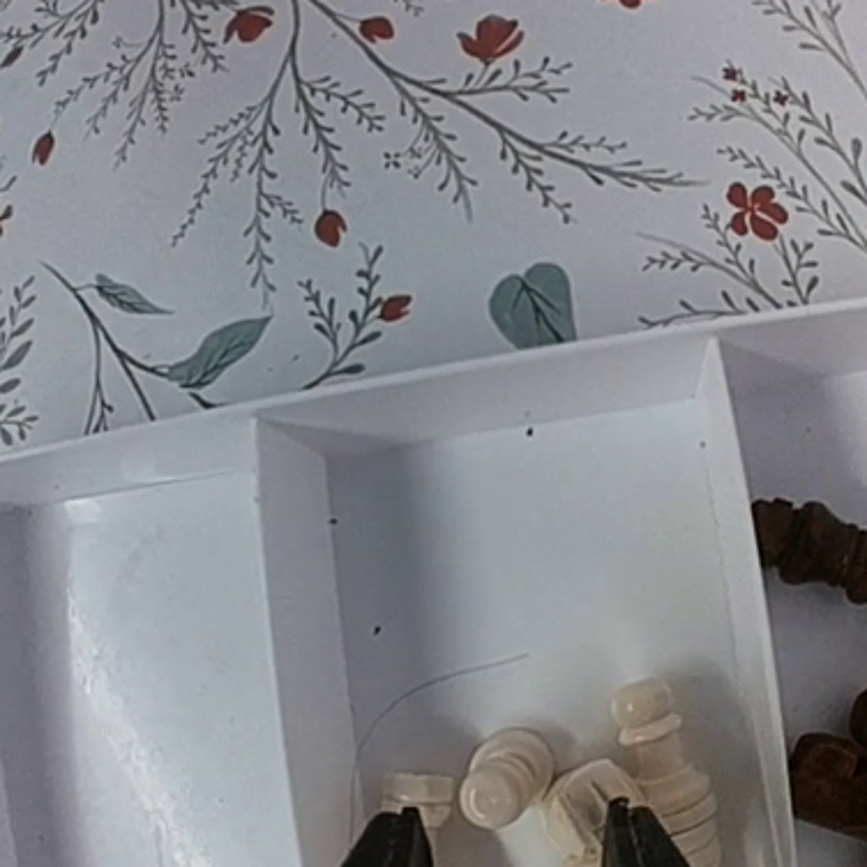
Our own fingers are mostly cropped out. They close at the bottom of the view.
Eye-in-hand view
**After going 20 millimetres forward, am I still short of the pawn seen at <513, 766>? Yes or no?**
Yes.

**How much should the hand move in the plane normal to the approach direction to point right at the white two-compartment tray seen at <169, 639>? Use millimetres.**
To line the gripper up with the white two-compartment tray seen at <169, 639> in its own frame, it should move 75 millimetres to the left and 22 millimetres down.

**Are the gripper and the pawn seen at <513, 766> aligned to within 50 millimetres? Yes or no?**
Yes.

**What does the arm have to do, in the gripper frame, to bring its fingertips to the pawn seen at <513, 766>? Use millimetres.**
The hand-frame displacement from the fingertips to the pawn seen at <513, 766> is 1 millimetre to the right, 26 millimetres down and 36 millimetres forward.

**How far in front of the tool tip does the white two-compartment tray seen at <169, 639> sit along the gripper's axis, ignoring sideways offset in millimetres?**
The white two-compartment tray seen at <169, 639> is 66 millimetres ahead.

